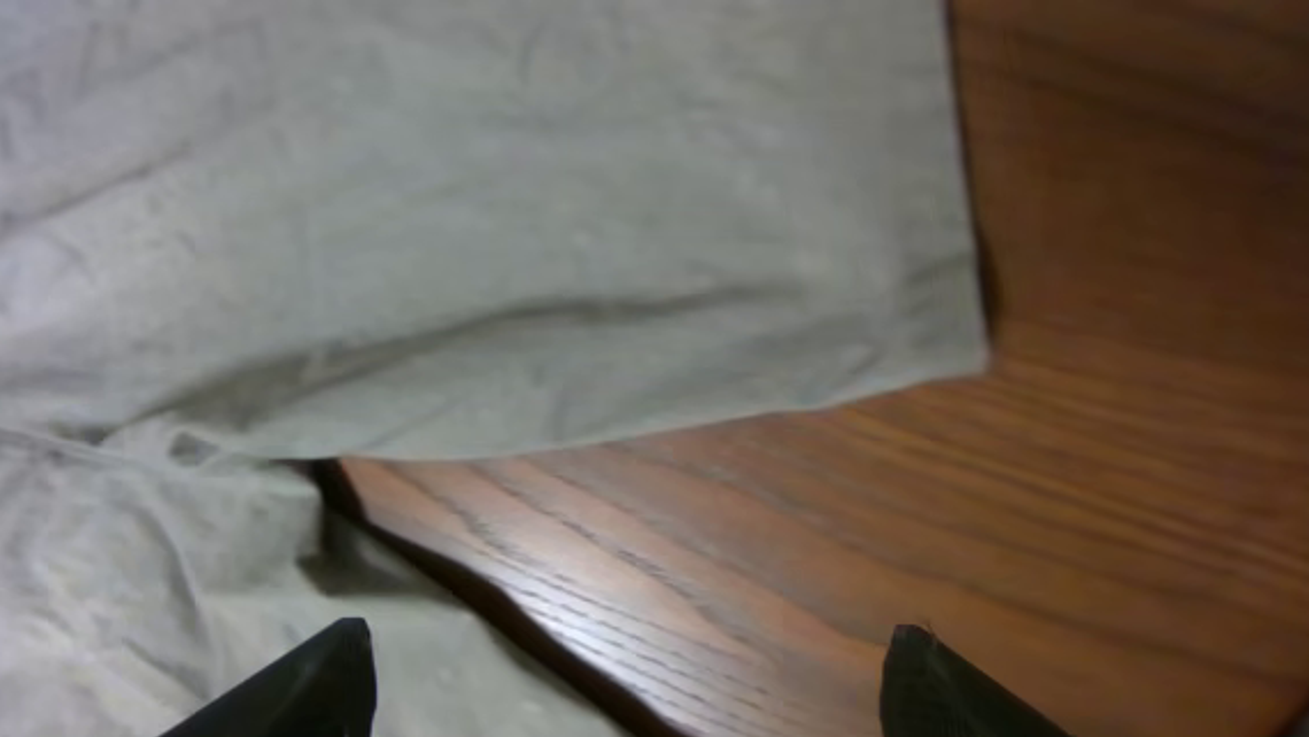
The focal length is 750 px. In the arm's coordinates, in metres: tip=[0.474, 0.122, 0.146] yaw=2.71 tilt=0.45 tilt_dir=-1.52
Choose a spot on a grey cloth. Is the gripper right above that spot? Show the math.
Grey cloth: at (311, 228)
Spot straight below the gripper: (733, 500)
Error right in the picture ≈ -0.157 m
Error up in the picture ≈ 0.095 m
Picture right, in the arm's axes = (cos(yaw), sin(yaw)) = (cos(2.71), sin(2.71)) = (-0.908, 0.418)
Picture up, in the arm's axes = (-sin(yaw), cos(yaw)) = (-0.418, -0.908)
Move = error right × picture right + error up × picture up = -0.157 × (-0.908, 0.418) + 0.095 × (-0.418, -0.908) = (0.103, -0.152) m
Target = tip + move = (0.474, 0.122) + (0.103, -0.152) = (0.577, -0.030) m
Distance to move = √(0.103² + (-0.152)²) = 0.184 m
Lined up (within 0.02 m)? 0.184 ≥ 0.02, so no
